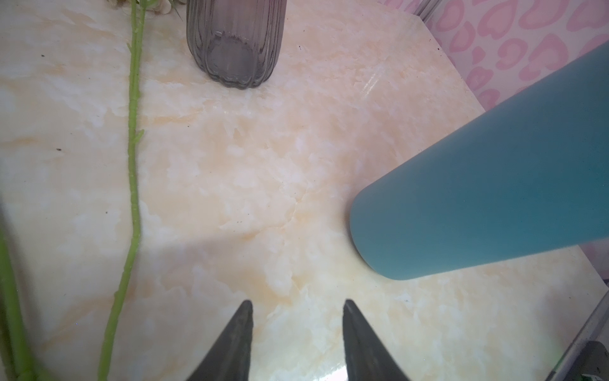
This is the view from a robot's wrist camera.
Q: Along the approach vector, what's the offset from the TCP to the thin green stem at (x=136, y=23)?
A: 22.7 centimetres
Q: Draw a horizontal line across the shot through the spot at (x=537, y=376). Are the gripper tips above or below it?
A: above
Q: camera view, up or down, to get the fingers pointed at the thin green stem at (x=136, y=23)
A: up
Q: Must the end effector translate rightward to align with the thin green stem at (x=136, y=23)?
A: no
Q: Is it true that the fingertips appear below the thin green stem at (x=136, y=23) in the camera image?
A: yes
